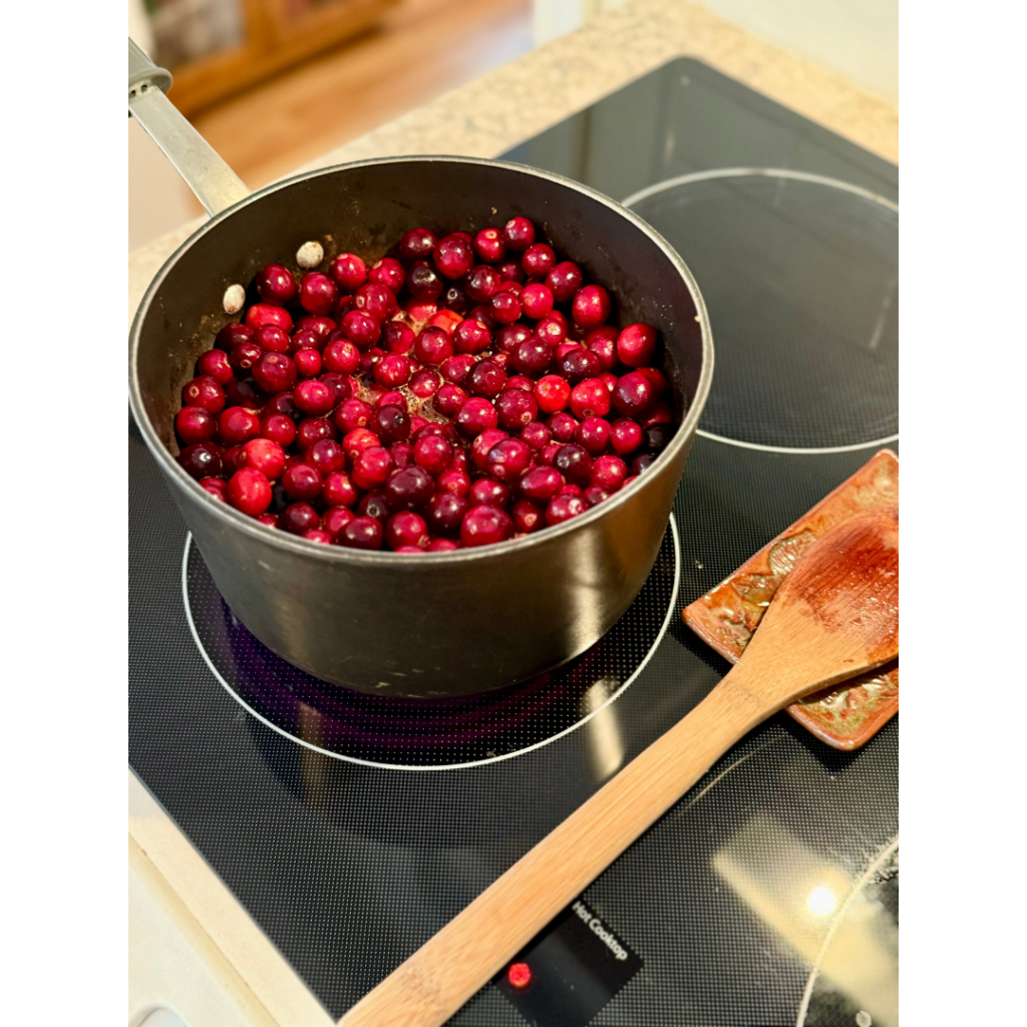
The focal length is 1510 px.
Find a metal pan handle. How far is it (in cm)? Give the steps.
Position in the image: (180, 135)
Endpoints: (128, 41), (227, 208)
Size in pixels = sqrt((227 - 128)^2 + (208 - 41)^2) = 194 px
Physical size ≈ 7.8 cm
Distance from the camera = focal length * physical size / size in pixels = 1510 * 7.8 / 194 = 60.7 cm
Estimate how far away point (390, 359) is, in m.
0.610
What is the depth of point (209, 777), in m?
0.561
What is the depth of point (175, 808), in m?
0.554
